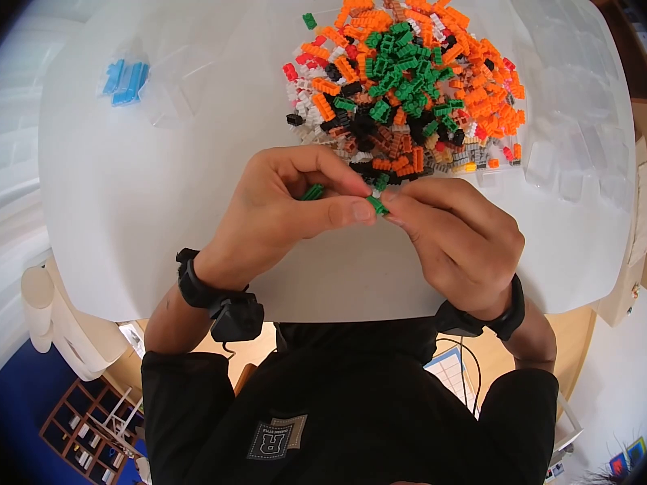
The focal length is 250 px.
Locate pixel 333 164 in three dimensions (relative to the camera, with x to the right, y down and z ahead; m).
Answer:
(0.007, -0.051, 0.155)

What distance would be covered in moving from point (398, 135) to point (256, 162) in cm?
10.7

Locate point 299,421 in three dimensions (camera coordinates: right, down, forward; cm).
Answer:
(-2.7, 19.4, 21.7)

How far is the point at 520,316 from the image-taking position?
16.8cm

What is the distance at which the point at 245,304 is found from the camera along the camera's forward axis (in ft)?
0.62

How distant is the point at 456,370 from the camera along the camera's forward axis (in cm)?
118.9

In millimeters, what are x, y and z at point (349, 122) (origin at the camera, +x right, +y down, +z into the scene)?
(19, -87, 165)

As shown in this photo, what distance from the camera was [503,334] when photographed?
170 mm

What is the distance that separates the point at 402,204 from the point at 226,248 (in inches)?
4.68

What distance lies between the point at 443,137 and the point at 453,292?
0.12 m

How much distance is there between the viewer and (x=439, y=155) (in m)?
0.19

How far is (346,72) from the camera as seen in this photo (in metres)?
0.14

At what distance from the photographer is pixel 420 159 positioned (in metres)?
0.18

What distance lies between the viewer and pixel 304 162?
158mm

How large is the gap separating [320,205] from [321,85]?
0.09 m

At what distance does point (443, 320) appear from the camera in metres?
0.21
